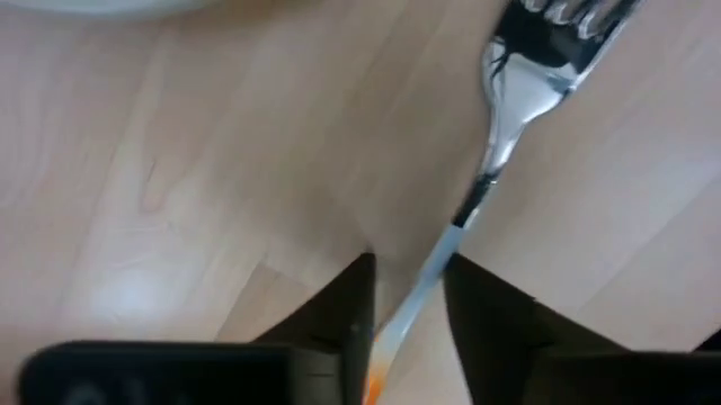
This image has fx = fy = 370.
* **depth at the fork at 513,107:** 83mm
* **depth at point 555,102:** 82mm
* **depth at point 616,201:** 89mm
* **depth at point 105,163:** 91mm
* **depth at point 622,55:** 78mm
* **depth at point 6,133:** 90mm
